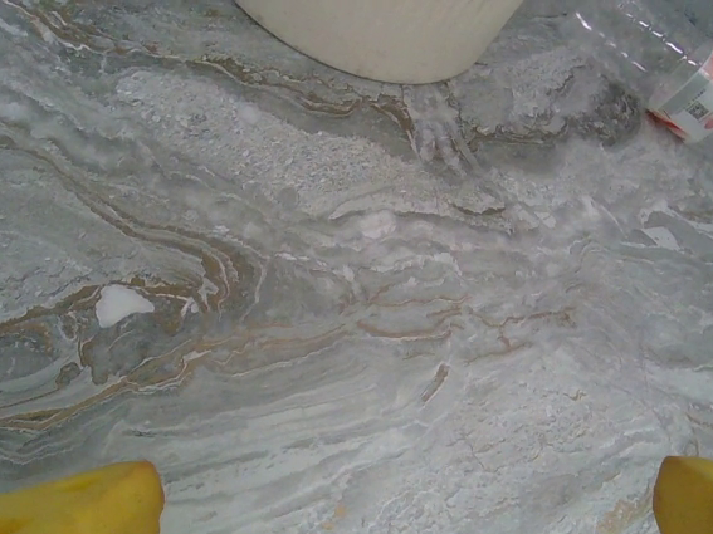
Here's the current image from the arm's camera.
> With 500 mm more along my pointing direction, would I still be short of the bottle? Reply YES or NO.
NO
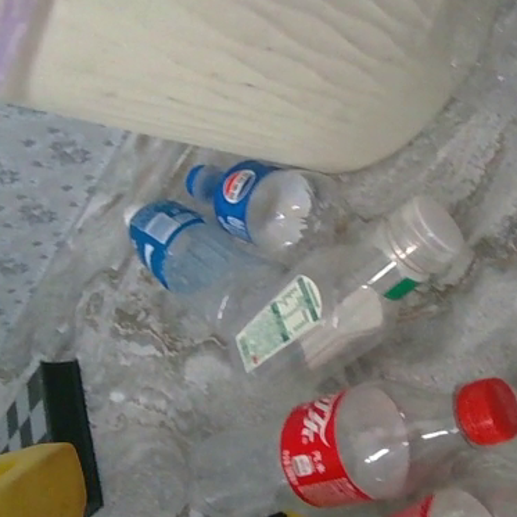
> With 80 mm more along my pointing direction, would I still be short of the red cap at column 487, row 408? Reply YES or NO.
YES
